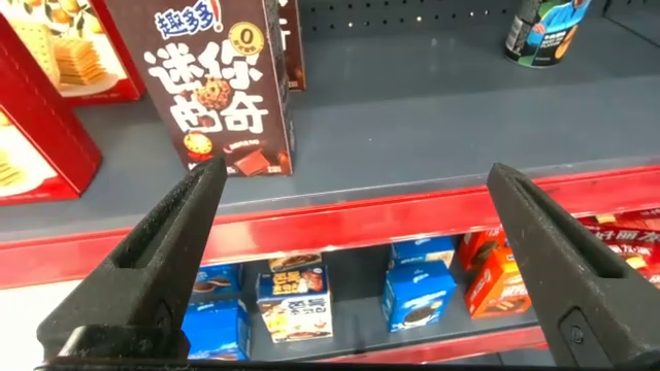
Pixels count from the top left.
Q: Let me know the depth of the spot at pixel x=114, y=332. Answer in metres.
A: 0.063 m.
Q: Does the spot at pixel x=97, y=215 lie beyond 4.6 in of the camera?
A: Yes.
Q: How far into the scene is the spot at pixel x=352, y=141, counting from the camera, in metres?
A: About 0.314 m.
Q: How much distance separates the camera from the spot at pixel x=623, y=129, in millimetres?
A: Somewhere near 322 mm.
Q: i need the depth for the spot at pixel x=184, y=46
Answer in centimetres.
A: I'd estimate 20.5 cm.
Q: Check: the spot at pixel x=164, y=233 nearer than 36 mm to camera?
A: No.
